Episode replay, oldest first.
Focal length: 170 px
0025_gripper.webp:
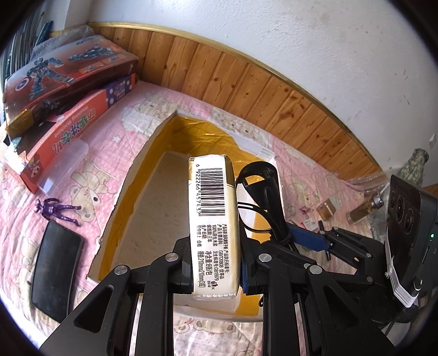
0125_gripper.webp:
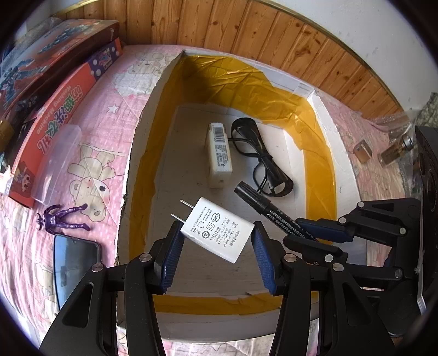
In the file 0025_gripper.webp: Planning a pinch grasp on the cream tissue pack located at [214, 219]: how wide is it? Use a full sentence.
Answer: The cream tissue pack located at [214, 219] has a width of 23 millimetres.
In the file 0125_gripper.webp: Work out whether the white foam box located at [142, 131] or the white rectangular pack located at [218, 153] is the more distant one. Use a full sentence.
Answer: In terms of distance to the camera, between the white foam box located at [142, 131] and the white rectangular pack located at [218, 153] the larger belongs to the white rectangular pack.
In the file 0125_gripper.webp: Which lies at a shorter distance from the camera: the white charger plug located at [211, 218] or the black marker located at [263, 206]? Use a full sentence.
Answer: Measured from the camera, the closer of the white charger plug located at [211, 218] and the black marker located at [263, 206] is the white charger plug.
